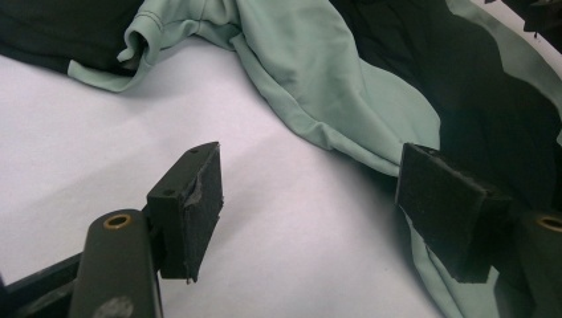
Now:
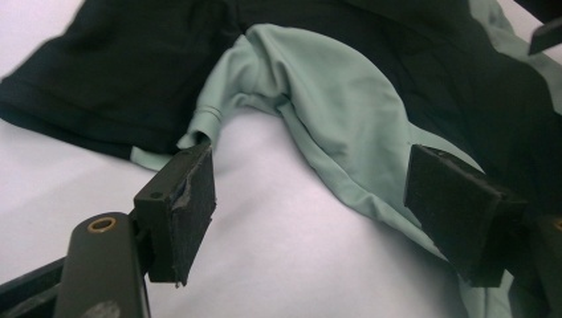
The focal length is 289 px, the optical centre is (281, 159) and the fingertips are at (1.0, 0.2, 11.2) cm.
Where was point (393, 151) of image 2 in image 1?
[342, 79]
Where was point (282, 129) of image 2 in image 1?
[233, 61]
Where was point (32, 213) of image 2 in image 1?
out of view
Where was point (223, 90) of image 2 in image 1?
[165, 2]
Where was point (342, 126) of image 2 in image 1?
[292, 54]
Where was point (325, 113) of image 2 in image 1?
[274, 39]
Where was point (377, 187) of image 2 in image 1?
[327, 117]
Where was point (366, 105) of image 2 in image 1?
[316, 36]
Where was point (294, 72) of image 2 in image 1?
out of view
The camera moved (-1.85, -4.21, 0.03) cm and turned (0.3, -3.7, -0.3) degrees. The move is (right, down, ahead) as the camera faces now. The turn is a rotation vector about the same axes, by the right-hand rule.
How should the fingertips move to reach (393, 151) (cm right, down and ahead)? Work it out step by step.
Match in image 1: (342, 79)
Lens distortion: small
Corrected for the turn = (342, 79) rotated by (-0.3, 3.7, 0.3) degrees = (362, 80)
Parallax in y = 80 - 151 = -71 px
Pixels from centre = 80 - 159 = -79 px
Depth = (focal length · move down - pixels from centre · move ahead) / parallax = (289 · (-4.21) - (-79) · 0.03) / (-71) = (-1216.69 - (-2.37)) / (-71) = -1214.32 / (-71) = 17.1 cm
Right of the camera = (x - centre x) · depth / focal length = (393 - 281) · 17.1 / 289 = 6.6 cm
Down from the camera = (y - centre y) · depth / focal length = (151 - 159) · 17.1 / 289 = -0.5 cm
From the fingertips = (right, down, depth) - fingertips = (6.6, -0.5, 17.1) - (1.0, 0.2, 11.2) = (5.6, -0.7, 5.9) cm
If I closed now, would that point be between the fingertips? no
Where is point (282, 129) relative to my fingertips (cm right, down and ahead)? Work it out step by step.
Match in image 1: (233, 61)
Lens distortion: small
Corrected for the turn = (233, 61) rotated by (-0.3, 3.7, 0.3) degrees = (253, 63)
Parallax in y = 63 - 129 = -66 px
Pixels from centre = 63 - 159 = -96 px
Depth = (focal length · move down - pixels from centre · move ahead) / parallax = (289 · (-4.21) - (-96) · 0.03) / (-66) = (-1216.69 - (-2.88)) / (-66) = -1213.81 / (-66) = 18.4 cm
Right of the camera = (x - centre x) · depth / focal length = (282 - 281) · 18.4 / 289 = 0.1 cm
Down from the camera = (y - centre y) · depth / focal length = (129 - 159) · 18.4 / 289 = -1.9 cm
From the fingertips = (right, down, depth) - fingertips = (0.1, -1.9, 18.4) - (1.0, 0.2, 11.2) = (-0.9, -2.1, 7.2) cm
If I closed now, would that point be between the fingertips? no
